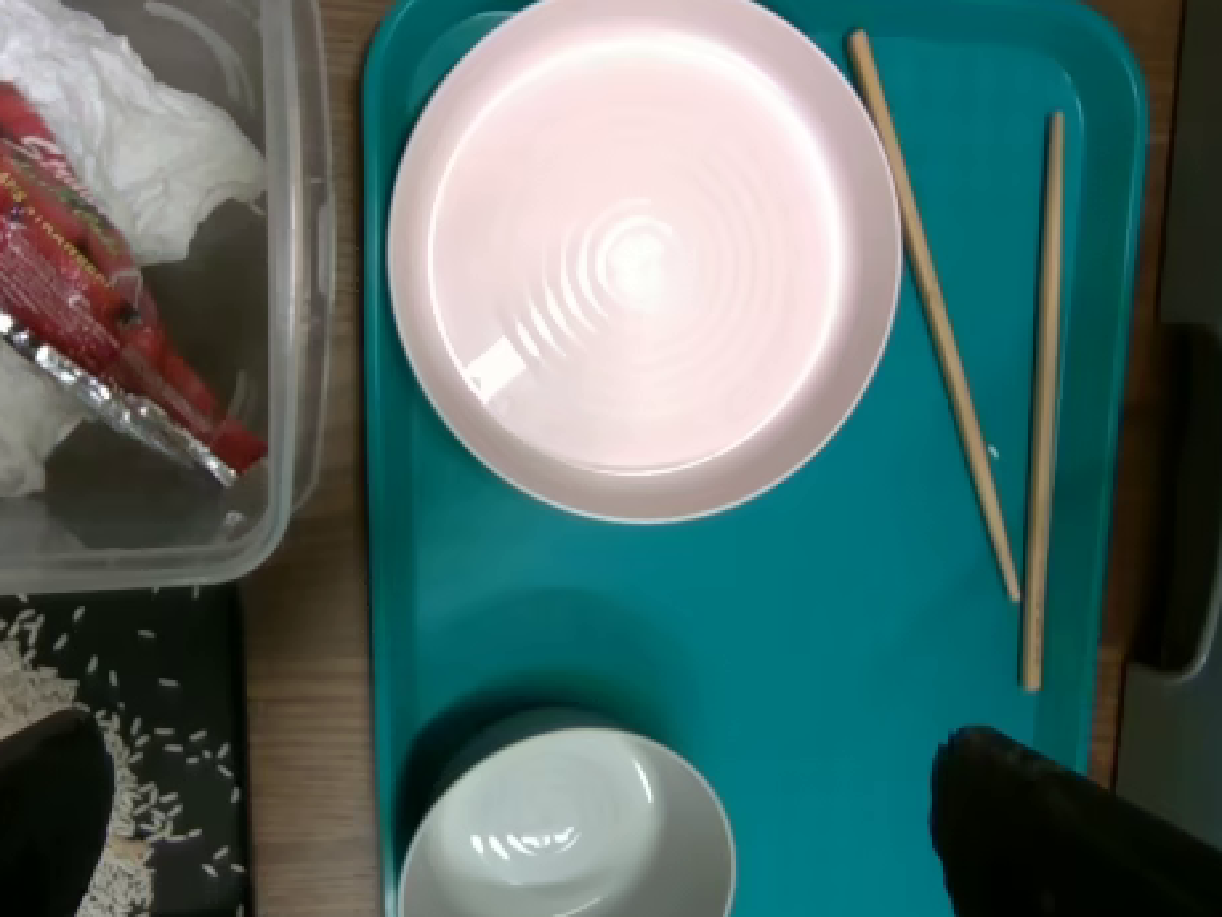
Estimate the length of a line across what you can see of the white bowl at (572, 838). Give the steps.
Actual span ≈ 11.4 cm
Edge pixels: (418, 829), (729, 829)
Apparent span = 729 − 418 = 311 px
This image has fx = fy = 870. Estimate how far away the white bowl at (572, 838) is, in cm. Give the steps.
Distance = focal length × actual span / apparent span = 870 × 11.4 / 311 = 31.9 cm
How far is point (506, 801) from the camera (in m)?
0.336
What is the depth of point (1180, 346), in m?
0.366
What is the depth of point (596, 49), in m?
0.298
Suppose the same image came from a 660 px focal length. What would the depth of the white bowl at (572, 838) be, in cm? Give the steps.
Distance = focal length × actual span / apparent span = 660 × 11.4 / 311 = 24.2 cm
